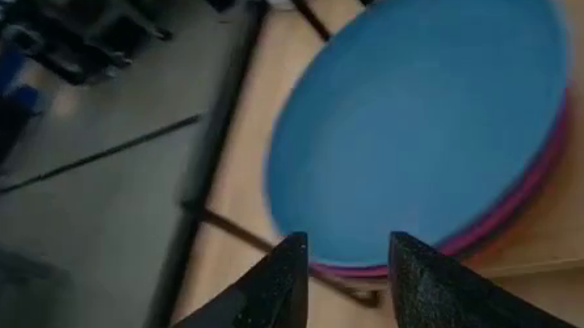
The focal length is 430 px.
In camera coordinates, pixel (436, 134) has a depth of 10 in.
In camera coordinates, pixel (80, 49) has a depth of 146 in.
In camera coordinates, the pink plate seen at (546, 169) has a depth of 8 in.
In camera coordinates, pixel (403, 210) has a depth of 9 in.
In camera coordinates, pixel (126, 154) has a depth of 106 in.
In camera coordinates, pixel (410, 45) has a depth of 12 in.
